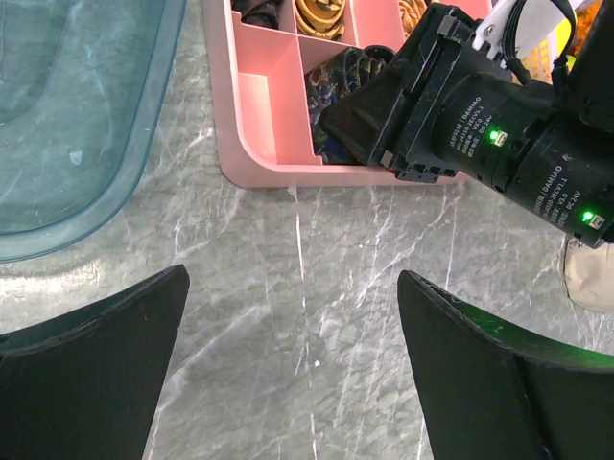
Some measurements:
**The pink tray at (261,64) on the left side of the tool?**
Yes.

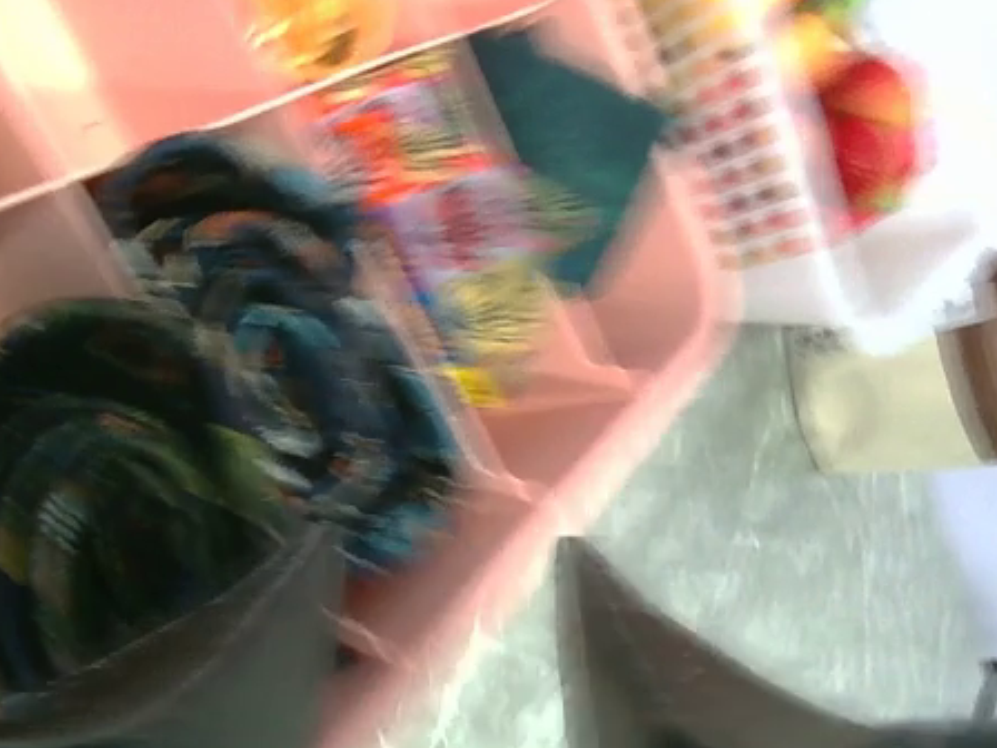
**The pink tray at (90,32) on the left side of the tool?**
Yes.

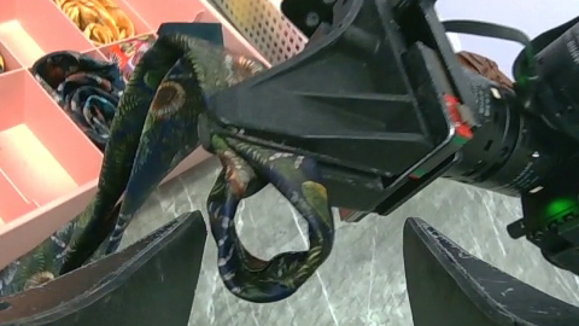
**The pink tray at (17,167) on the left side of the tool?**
Yes.

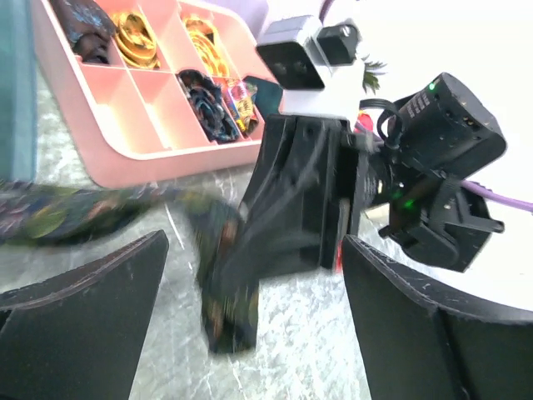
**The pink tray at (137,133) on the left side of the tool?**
Yes.

